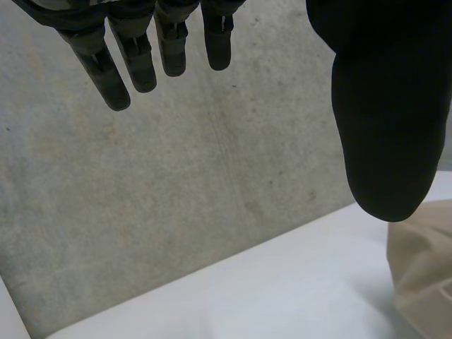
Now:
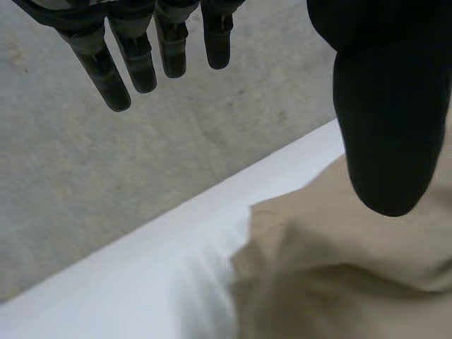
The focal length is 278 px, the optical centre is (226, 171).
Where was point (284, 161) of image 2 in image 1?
[312, 241]
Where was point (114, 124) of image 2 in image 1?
[175, 190]
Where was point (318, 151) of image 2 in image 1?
[342, 239]
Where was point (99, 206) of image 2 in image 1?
[151, 256]
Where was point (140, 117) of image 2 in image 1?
[196, 186]
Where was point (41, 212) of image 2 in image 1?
[105, 256]
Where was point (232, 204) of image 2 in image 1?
[266, 278]
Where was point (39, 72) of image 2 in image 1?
[125, 144]
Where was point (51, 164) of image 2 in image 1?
[120, 217]
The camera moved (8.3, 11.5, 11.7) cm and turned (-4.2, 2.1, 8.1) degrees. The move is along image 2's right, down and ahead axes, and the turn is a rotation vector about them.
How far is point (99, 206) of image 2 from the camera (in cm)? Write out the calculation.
In image 1: (151, 256)
Lens distortion: small
Corrected for the turn = (151, 256) rotated by (4.2, -2.1, -8.1) degrees = (153, 245)
Shift in x = 153 - 99 = 54 px
Pixels from centre = 153 - 226 = -73 px
Depth = (focal length · move right - pixels from centre · move ahead) / shift = (278 · 8.3 - (-73) · 11.7) / 54 = (2307.4 - (-854.1)) / 54 = 3161.5 / 54 = 58.5 cm
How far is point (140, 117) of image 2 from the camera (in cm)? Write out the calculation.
In image 1: (196, 186)
Lens distortion: small
Corrected for the turn = (196, 186) rotated by (4.2, -2.1, -8.1) degrees = (187, 171)
Shift in y = 171 - 117 = 54 px
Pixels from centre = 171 - 171 = 0 px
Depth = (focal length · move down - pixels from centre · move ahead) / shift = (278 · 11.5 - 0 · 11.7) / 54 = (3197 - 0) / 54 = 3197 / 54 = 59.2 cm
